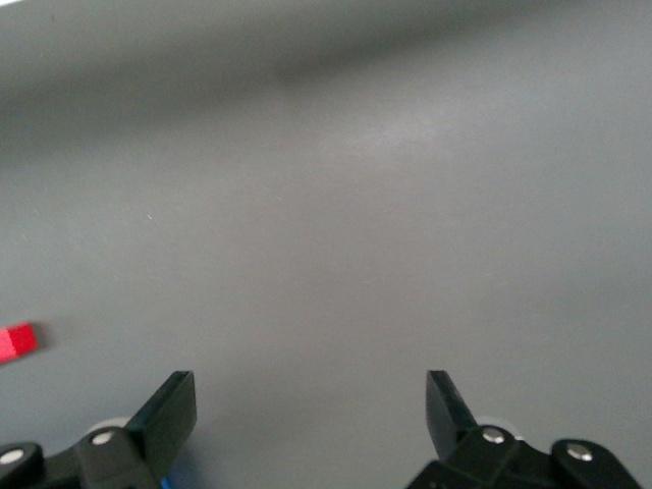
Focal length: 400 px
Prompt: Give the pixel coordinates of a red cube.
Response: <18, 342>

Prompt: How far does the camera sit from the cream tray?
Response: no cream tray in this image

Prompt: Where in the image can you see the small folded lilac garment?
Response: not in view

